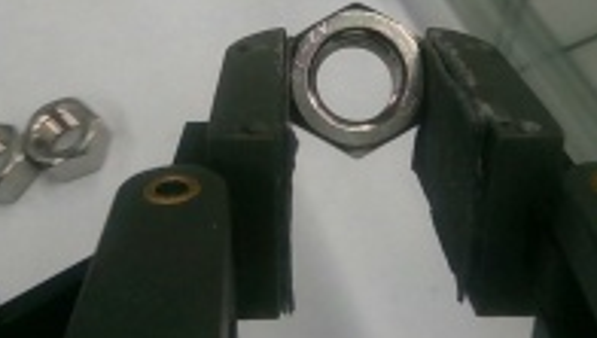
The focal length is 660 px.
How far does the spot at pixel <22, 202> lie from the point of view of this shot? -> Roughly 7.7 in.
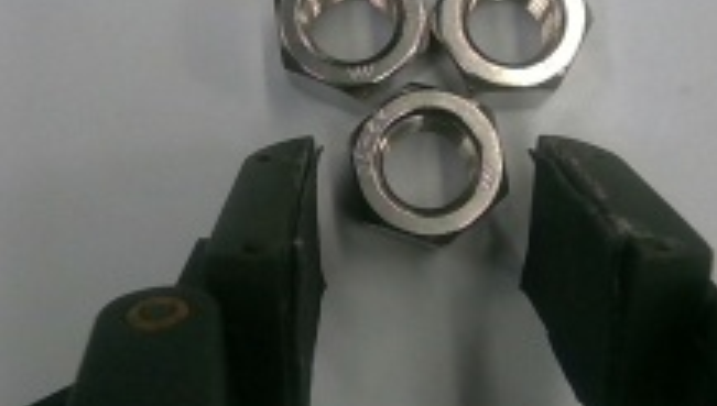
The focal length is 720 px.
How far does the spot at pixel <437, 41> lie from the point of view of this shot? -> Roughly 4.2 in.
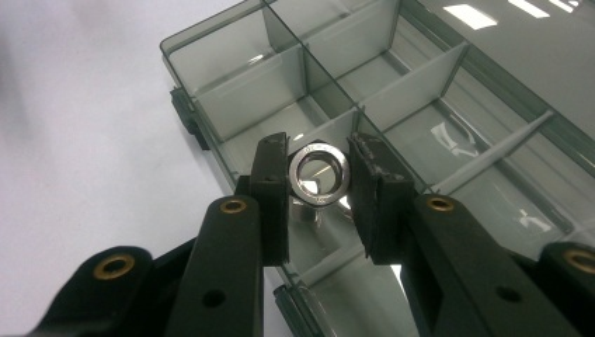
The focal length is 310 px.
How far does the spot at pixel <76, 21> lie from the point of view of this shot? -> Roughly 9.9 in.
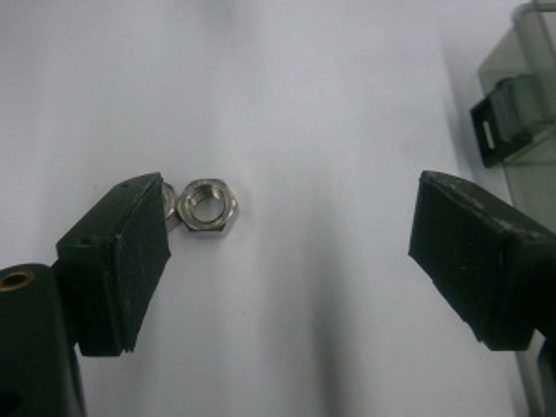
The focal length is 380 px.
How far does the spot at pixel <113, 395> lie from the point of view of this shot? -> Roughly 5.1 in.
